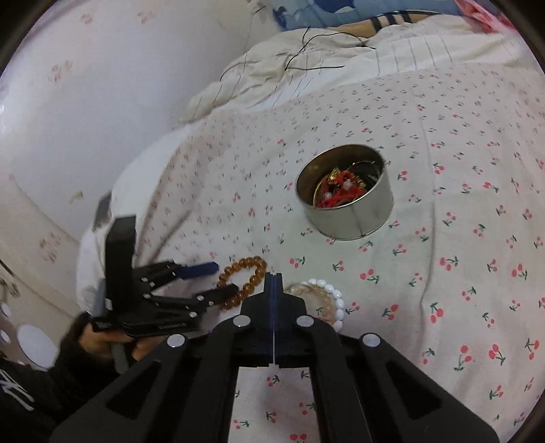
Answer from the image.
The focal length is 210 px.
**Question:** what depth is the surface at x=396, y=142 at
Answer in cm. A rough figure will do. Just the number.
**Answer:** 23

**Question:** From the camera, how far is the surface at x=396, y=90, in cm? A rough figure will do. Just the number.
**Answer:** 28

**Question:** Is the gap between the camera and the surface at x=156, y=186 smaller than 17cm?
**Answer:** No

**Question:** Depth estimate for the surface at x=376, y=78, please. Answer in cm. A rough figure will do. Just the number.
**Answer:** 36

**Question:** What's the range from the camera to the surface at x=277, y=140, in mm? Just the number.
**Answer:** 386

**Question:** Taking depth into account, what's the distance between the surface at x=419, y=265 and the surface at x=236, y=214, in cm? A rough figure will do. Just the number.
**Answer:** 28

